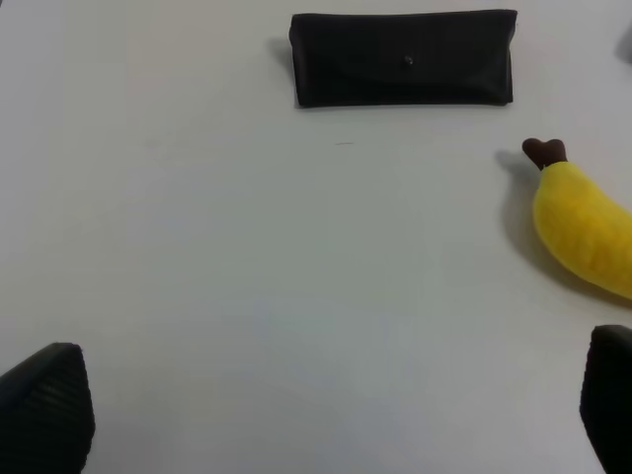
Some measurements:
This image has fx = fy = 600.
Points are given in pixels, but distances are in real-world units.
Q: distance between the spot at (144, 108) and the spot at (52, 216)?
0.11 m

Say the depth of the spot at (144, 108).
0.47 m

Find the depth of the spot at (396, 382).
0.36 m

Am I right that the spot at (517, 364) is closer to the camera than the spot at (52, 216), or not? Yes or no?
Yes

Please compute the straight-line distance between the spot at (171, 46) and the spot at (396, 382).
0.33 m

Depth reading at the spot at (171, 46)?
0.51 m

